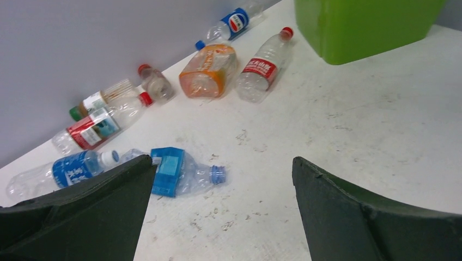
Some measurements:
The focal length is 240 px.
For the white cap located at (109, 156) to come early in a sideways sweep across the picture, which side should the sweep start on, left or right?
left
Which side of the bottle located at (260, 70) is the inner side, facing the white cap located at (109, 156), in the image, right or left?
left
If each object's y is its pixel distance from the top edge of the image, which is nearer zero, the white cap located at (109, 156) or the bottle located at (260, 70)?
the bottle
